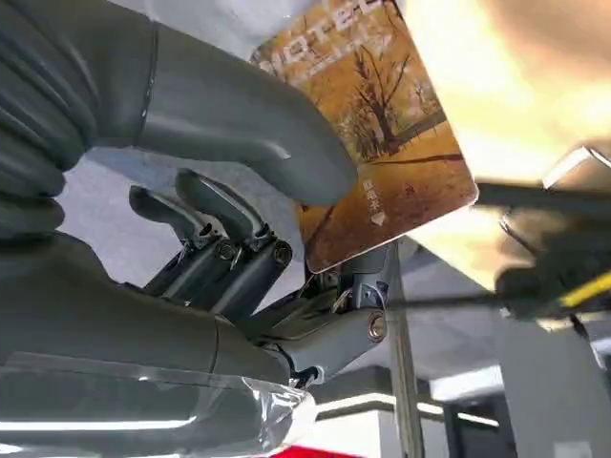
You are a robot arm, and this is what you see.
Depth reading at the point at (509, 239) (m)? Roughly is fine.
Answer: approximately 0.33 metres
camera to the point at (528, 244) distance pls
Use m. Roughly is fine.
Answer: approximately 0.32 metres
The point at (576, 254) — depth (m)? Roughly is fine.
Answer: approximately 0.26 metres
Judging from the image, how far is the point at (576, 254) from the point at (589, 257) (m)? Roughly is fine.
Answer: approximately 0.01 metres
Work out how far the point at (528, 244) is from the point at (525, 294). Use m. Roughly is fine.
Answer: approximately 0.05 metres
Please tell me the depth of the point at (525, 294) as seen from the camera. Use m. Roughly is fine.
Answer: approximately 0.29 metres
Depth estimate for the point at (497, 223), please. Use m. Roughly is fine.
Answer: approximately 0.32 metres
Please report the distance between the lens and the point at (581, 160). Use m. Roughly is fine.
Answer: approximately 0.24 metres
